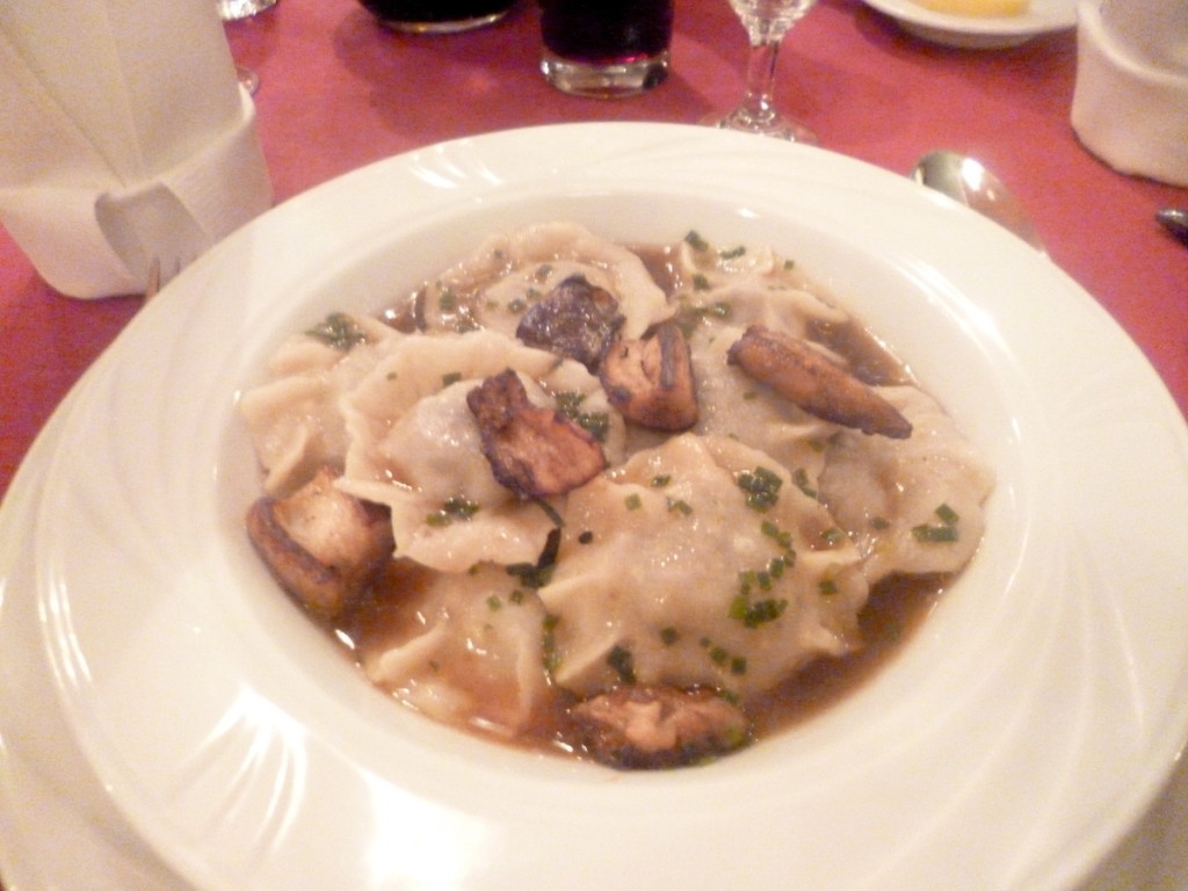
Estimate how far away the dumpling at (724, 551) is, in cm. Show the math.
Edges: (539, 590), (869, 590)
Physical size ≈ 7.8 cm
Size in the image = 869 − 539 = 330 px
Focal length ≈ 820 px
Depth = focal length × physical size / size in the image = 820 × 7.8 / 330 = 19.4 cm
